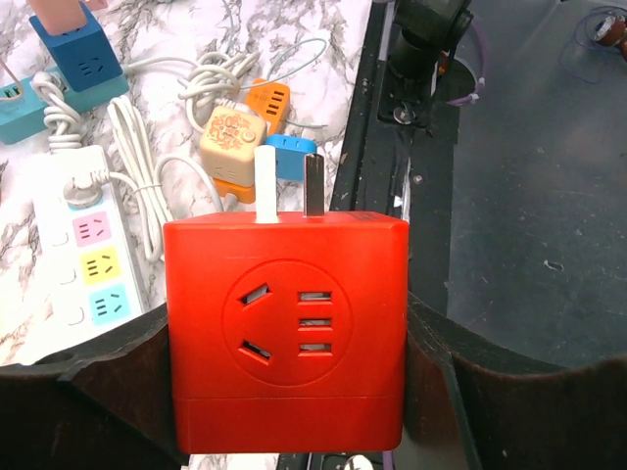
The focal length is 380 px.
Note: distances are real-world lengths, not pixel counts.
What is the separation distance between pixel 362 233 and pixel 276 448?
0.197ft

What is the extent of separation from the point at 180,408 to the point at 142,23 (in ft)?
1.969

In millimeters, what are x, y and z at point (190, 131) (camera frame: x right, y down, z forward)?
(-158, -136, 482)

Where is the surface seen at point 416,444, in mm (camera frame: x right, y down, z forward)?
(24, 48, 89)

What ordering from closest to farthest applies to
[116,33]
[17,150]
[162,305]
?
[162,305] → [17,150] → [116,33]

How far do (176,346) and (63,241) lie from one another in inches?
14.19

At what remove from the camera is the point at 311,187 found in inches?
4.42

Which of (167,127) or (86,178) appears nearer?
(86,178)

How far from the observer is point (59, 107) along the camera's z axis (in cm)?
41.9

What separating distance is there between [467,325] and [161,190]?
0.365m

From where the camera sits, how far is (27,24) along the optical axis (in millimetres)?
512

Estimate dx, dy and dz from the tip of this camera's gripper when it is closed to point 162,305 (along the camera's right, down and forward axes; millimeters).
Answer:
(-39, 1, -37)

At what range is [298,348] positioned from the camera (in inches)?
3.68

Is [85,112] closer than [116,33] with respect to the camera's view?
Yes

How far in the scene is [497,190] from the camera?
19.82 inches

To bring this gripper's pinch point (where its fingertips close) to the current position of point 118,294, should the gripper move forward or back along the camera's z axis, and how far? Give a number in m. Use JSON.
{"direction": "forward", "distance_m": 0.219}

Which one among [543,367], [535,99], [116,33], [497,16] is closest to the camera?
[543,367]

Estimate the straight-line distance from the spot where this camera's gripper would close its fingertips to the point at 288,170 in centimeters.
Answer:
30.0

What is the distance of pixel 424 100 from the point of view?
540mm

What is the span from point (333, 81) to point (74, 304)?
42.0 cm

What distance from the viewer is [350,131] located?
511 mm

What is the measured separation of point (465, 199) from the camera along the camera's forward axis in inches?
19.39

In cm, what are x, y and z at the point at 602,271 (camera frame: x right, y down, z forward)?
(36.0, 4.0, 47.7)

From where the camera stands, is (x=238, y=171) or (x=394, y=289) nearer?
(x=394, y=289)

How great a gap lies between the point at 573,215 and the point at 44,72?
26.19 inches

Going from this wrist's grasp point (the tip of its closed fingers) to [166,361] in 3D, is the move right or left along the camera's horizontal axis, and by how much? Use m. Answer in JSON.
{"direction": "left", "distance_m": 0.031}

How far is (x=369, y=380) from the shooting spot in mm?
95
